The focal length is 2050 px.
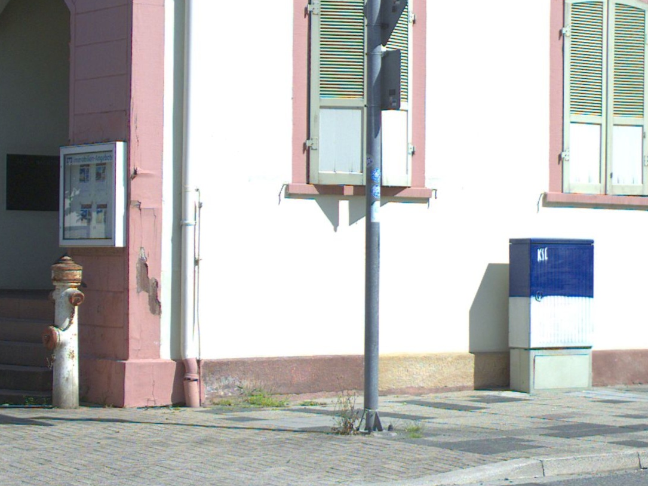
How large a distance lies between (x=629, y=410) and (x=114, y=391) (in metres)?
4.36

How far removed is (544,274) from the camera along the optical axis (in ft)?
59.9

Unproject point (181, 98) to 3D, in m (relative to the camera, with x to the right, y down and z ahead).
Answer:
(-1.16, -1.17, 16.67)

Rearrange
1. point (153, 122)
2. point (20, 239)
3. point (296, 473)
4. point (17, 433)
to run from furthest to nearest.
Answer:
point (20, 239) → point (153, 122) → point (17, 433) → point (296, 473)

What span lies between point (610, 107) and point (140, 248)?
5114 millimetres

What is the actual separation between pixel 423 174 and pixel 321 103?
1187 mm

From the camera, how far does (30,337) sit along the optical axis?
18356 mm

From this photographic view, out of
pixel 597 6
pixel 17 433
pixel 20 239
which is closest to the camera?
pixel 17 433

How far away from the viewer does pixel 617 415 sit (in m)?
16.8

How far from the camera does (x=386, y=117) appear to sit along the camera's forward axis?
57.5 ft

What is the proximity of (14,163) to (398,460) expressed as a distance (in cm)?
815

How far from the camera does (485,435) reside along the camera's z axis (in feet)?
49.7

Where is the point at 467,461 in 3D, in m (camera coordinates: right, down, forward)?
(0.95, 1.44, 13.52)

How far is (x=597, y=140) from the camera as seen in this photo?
1916cm

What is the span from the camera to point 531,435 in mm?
15169

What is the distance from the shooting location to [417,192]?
1793 cm

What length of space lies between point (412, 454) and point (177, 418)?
280cm

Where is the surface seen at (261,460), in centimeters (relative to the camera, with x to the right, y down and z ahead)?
(-42, 144, 1369)

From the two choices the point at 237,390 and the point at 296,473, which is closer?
the point at 296,473

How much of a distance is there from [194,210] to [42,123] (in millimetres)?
4464

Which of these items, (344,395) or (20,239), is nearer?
(344,395)

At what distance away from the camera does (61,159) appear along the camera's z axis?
20.8 meters

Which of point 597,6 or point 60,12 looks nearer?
point 597,6
